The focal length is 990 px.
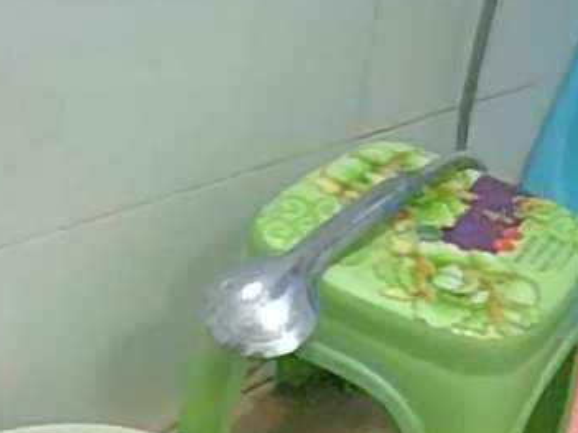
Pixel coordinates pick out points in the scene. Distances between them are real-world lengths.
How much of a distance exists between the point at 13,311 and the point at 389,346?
322 mm

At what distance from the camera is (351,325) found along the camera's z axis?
27.35 inches

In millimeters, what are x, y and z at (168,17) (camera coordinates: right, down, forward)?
(-131, -217, 1092)

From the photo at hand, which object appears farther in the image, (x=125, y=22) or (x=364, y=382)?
(x=125, y=22)

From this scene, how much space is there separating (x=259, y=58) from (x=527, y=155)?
14.31 inches

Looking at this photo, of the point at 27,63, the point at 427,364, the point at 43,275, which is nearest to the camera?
the point at 427,364

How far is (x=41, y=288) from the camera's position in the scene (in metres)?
0.819

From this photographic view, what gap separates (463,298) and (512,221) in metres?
0.131

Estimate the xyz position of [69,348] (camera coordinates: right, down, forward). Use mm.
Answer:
(-188, 114, 857)

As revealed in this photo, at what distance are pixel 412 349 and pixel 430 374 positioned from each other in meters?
0.023

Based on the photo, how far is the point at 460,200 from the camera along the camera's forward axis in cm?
82.0

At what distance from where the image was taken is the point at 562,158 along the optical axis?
1222mm

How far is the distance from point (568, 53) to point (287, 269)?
0.635 metres

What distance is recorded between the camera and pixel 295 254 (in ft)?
2.330

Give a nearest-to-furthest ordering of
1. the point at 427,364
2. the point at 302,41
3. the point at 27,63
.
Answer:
the point at 427,364, the point at 27,63, the point at 302,41

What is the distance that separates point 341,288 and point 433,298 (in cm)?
6.6

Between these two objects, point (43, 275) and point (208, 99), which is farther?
point (208, 99)

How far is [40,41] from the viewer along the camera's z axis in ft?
3.447

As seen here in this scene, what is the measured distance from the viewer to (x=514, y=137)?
124.0cm

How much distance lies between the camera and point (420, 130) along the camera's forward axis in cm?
108.5

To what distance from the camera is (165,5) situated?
1.072 meters

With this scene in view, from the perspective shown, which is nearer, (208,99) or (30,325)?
(30,325)

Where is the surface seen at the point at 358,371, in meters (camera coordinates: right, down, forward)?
(0.051, 0.113, 0.718)
